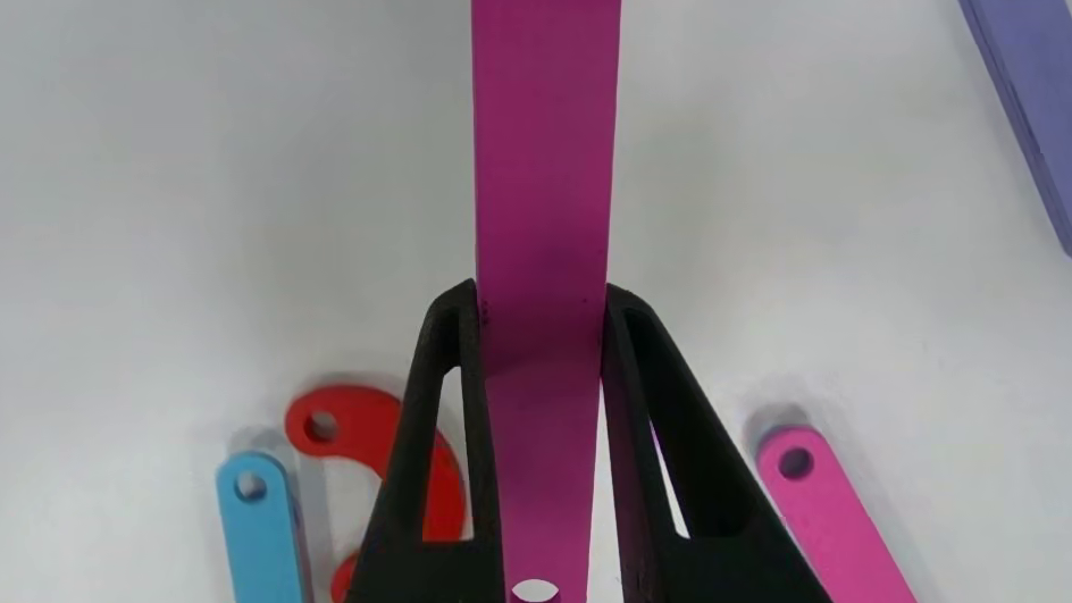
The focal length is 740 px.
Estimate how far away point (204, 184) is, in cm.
20.3
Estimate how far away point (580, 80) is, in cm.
10.7
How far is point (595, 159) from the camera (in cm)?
11.1
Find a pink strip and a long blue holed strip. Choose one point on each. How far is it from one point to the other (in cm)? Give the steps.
Pink strip: at (527, 334), depth ≈ 12.2 cm
Long blue holed strip: at (260, 529), depth ≈ 20.9 cm
Difference across the image ≈ 9.1 cm
Depth difference = 20.9 - 12.2 = 8.7 cm
Straight-line distance = √(difference across the image² + depth difference²) = √(9.1² + 8.7²) = 12.6 cm
